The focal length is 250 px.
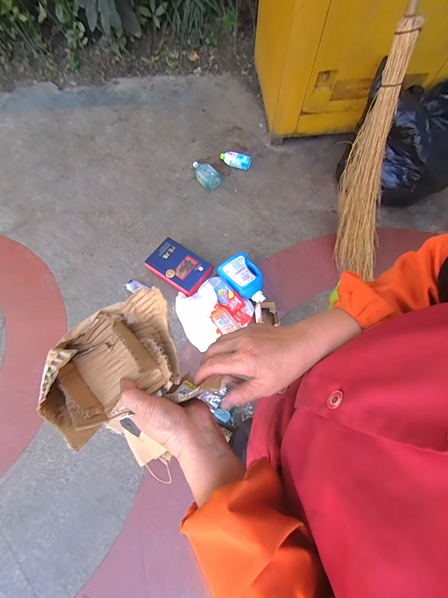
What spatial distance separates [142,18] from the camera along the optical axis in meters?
1.74

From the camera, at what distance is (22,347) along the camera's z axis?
3.940ft

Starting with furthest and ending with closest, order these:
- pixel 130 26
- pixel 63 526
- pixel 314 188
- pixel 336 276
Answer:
pixel 130 26, pixel 314 188, pixel 336 276, pixel 63 526

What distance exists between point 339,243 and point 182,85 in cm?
165.5

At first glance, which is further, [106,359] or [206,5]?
[206,5]

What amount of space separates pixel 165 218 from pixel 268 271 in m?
0.67

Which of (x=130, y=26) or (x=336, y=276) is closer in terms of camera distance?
(x=336, y=276)

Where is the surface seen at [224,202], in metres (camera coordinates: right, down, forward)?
(0.001, -0.577, 1.519)

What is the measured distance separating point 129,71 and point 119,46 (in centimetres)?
14.5

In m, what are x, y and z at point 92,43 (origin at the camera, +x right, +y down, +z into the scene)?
(-0.959, -1.861, 1.851)

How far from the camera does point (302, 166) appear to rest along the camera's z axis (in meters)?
1.62

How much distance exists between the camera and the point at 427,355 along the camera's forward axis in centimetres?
17.8

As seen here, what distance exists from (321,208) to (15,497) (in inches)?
80.55

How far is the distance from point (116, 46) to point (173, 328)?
6.949 feet

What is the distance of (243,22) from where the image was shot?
1.82 metres

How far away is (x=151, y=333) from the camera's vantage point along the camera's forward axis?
0.33m

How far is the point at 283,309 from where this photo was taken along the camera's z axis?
128.5 cm

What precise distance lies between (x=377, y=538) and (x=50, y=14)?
290.7 cm

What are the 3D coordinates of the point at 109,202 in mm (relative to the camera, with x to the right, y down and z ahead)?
(-684, -573, 1516)

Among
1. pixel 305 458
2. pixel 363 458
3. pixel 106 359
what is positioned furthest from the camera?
pixel 106 359

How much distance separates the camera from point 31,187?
1.56 metres

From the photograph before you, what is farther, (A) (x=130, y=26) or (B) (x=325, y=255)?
(A) (x=130, y=26)

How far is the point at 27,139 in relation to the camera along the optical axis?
5.584 feet
